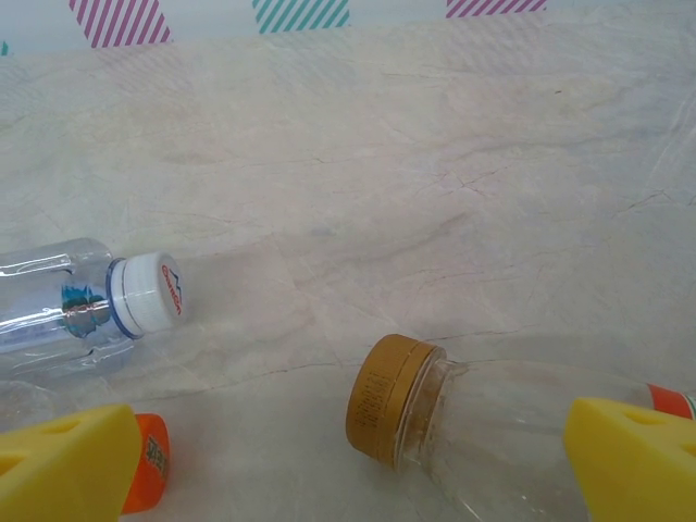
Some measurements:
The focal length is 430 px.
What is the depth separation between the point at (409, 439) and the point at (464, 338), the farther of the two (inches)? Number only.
2.0
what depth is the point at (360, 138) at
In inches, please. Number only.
10.7
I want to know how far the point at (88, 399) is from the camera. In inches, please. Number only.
6.9
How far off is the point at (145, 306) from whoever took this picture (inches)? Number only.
6.3
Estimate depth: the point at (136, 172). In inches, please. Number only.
10.8
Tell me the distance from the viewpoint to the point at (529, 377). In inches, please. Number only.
6.4
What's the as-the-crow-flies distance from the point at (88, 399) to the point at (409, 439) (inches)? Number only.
5.3
